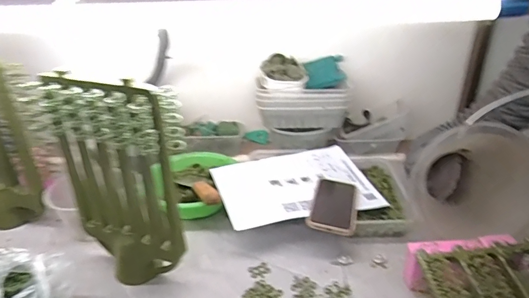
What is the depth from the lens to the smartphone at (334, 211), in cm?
73.0
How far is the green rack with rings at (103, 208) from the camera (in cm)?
59.8
